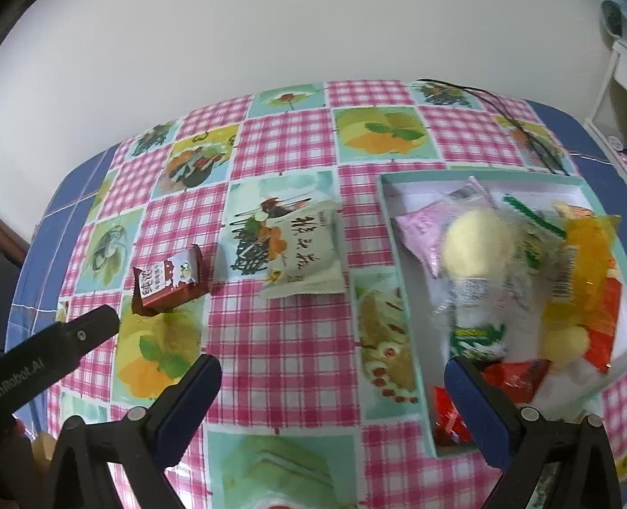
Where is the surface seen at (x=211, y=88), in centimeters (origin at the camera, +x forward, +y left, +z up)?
(37.6, 17.6, 28.5)

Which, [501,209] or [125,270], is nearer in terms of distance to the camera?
[501,209]

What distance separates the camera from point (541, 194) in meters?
0.227

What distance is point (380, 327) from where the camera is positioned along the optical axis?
0.192 metres

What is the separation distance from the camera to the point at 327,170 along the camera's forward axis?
277 mm

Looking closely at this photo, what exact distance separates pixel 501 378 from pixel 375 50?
17.89 inches

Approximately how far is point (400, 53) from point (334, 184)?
0.952 ft

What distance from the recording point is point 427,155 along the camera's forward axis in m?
0.271

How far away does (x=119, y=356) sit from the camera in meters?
0.207

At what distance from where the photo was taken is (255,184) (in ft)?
0.929

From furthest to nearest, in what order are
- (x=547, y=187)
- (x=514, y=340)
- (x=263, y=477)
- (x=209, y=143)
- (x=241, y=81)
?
1. (x=241, y=81)
2. (x=209, y=143)
3. (x=547, y=187)
4. (x=514, y=340)
5. (x=263, y=477)

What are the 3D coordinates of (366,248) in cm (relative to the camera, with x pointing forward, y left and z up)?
(22.7, -4.5, 0.5)

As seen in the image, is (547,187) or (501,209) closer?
(501,209)

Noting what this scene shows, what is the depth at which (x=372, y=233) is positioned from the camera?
234 mm

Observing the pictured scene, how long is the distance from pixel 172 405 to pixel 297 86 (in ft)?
1.470

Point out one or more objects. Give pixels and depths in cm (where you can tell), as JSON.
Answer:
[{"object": "black cable", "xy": [523, 132]}, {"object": "red snack packet", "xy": [170, 281], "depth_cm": 21.0}, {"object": "yellow bag", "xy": [583, 262]}, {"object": "pink packet", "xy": [422, 227], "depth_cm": 19.1}, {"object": "pale green packet", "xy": [303, 255], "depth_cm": 21.1}, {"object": "round yellow bun", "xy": [477, 245], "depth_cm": 14.3}]

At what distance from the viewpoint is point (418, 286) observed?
0.200 m
